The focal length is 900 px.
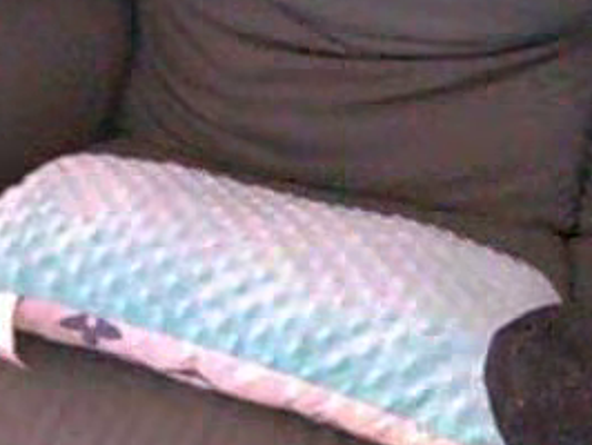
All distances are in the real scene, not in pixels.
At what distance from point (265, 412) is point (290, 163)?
1.260ft

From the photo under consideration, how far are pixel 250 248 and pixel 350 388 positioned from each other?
0.374 feet

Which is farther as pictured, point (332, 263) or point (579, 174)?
point (579, 174)

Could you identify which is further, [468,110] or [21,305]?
[468,110]

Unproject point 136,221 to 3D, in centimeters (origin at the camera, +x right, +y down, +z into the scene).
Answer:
(-10.8, -0.1, 60.2)

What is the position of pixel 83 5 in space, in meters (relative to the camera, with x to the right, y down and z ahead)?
(-0.227, -0.233, 0.951)

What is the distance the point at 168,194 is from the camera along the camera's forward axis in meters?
0.635

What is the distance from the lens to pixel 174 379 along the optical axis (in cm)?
58.8

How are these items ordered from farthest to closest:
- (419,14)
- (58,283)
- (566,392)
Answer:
(419,14)
(58,283)
(566,392)

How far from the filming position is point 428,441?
534 mm

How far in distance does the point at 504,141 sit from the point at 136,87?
37.6 cm

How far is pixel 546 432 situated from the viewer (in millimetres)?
95

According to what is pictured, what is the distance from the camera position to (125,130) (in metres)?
0.969

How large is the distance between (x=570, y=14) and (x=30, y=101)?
51.7 centimetres

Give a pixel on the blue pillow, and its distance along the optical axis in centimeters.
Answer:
(243, 285), 57.0 centimeters

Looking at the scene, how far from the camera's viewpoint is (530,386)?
0.098 m

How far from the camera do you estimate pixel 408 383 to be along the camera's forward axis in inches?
21.17

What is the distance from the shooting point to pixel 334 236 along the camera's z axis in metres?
0.617
